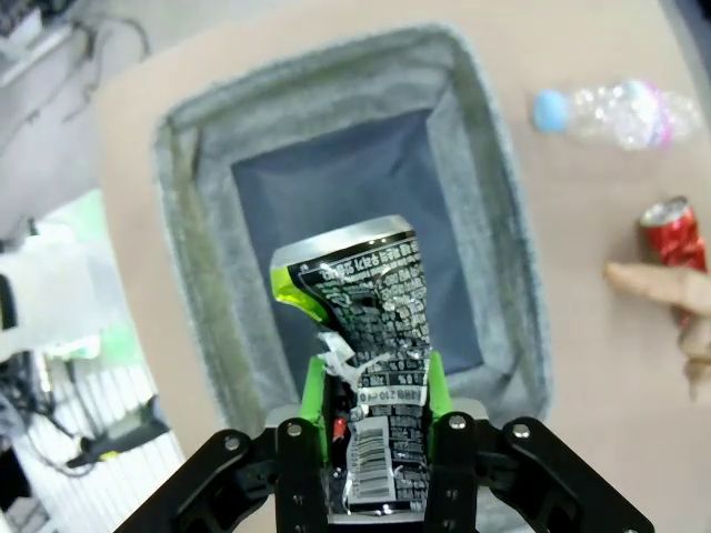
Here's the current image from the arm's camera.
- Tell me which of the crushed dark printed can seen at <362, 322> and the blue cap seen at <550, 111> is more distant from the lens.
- the blue cap
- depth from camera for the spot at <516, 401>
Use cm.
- 28.0 cm
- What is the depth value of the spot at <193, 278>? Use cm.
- 26.9 cm
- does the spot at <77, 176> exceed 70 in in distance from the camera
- no
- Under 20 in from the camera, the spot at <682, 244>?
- yes
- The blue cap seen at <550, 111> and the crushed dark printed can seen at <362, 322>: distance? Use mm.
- 248 mm
